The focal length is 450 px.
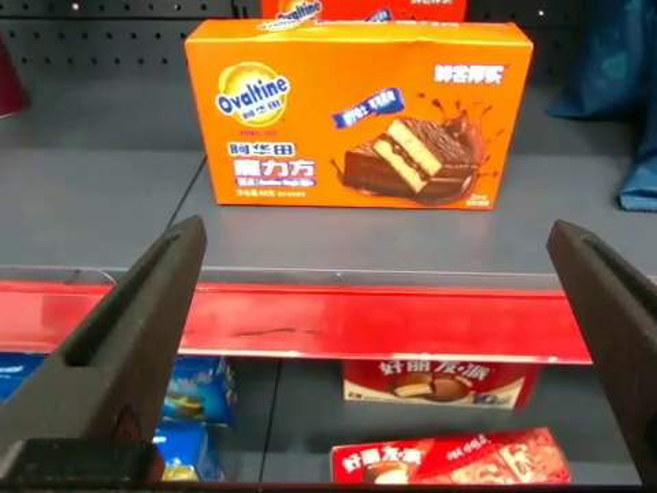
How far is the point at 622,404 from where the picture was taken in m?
0.087

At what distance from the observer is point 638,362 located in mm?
81

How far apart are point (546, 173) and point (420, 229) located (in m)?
0.115

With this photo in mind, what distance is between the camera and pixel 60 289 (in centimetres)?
24.3

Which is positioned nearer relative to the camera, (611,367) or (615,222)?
(611,367)

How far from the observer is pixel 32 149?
35.6 cm

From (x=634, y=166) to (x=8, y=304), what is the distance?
0.379m

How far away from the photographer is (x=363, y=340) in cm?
23.8

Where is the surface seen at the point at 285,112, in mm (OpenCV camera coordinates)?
(-23, -72, 243)

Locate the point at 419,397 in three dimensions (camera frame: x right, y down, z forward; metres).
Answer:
(0.125, 0.207, 0.607)

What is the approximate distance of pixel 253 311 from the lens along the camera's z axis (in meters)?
0.237

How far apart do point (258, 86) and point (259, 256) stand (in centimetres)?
9.0

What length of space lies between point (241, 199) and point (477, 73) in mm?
153

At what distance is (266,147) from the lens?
25.7 cm

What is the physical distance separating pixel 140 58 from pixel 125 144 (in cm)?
17.4

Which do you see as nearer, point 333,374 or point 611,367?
point 611,367

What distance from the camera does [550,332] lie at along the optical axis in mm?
227

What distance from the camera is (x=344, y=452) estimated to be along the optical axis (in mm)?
467

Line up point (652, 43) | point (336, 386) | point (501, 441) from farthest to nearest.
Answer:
point (336, 386), point (501, 441), point (652, 43)

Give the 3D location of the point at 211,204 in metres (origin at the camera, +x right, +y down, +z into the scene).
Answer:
(-0.074, -0.027, 0.290)

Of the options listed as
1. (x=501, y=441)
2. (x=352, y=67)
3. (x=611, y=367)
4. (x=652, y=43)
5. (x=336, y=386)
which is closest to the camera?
(x=611, y=367)

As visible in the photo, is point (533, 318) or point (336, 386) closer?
point (533, 318)

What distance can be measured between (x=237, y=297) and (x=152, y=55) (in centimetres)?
35.8
